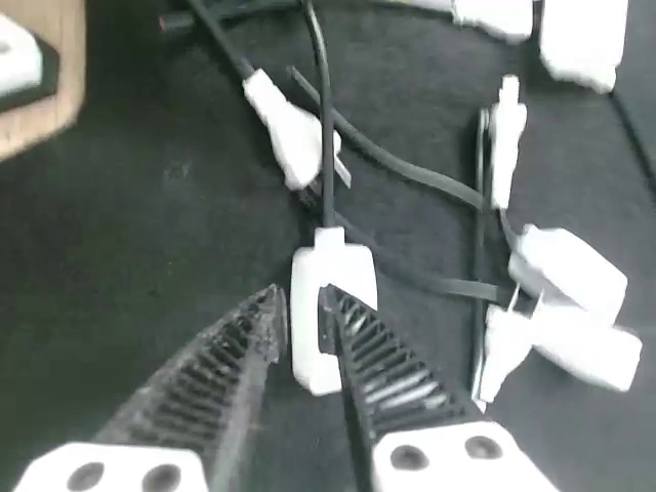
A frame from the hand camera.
<question>What's the camera's distance to the point at (x=214, y=330) in cm?</question>
<answer>approx. 11.1cm</answer>
<question>What's the distance from my viewpoint to the tan block near (x=66, y=51) in cm?</question>
<answer>approx. 15.3cm</answer>
<question>Could you estimate how far the point at (x=573, y=455) is from the camera in cm?</question>
<answer>approx. 25.7cm</answer>
<question>Please determine whether the white socket near (x=334, y=269) is closer to the camera than the point at (x=622, y=473).</question>
<answer>yep</answer>
<question>I'm wondering how far the tan block near (x=66, y=51) is from the white socket near (x=334, y=269). Measure in cm.</question>
<answer>approx. 11.6cm</answer>
<question>Depth-wise, which is further back, the point at (x=272, y=182) or the point at (x=24, y=162)?</question>
<answer>the point at (x=272, y=182)</answer>
<question>Tell me the distance between the camera and the point at (x=561, y=405). Measure in cm.</question>
<answer>approx. 25.2cm</answer>
<question>distance from camera to the point at (x=82, y=122) in cm?</question>
<answer>approx. 15.5cm</answer>
